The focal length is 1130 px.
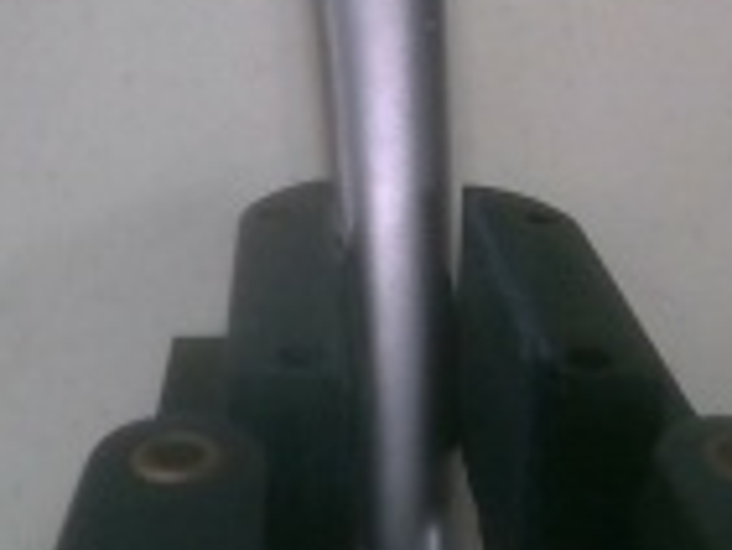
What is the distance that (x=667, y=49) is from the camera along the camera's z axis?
0.13 metres

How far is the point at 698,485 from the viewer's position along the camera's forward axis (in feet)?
0.23

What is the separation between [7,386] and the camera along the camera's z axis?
0.11m

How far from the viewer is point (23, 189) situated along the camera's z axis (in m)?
0.11

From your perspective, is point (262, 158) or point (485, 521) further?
point (262, 158)

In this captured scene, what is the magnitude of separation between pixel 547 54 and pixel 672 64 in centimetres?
1.4

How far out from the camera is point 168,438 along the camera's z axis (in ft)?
0.23

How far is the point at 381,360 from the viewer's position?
0.303 ft

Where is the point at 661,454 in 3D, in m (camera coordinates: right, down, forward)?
(0.018, 0.011, 0.072)

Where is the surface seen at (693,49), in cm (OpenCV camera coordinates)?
(3.7, -2.5, 12.8)

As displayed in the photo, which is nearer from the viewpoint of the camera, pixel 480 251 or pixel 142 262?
pixel 480 251

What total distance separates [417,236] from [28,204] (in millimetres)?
42

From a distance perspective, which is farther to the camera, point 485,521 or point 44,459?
point 44,459

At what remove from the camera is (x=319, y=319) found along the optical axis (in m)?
0.08

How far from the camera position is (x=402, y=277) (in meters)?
0.09

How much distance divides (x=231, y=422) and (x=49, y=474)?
1.59 inches

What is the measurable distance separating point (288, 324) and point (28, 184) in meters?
0.04

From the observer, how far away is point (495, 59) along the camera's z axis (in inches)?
4.86

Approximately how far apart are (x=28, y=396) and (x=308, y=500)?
0.148 feet

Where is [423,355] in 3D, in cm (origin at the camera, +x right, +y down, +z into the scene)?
(0.4, 0.6, 9.3)
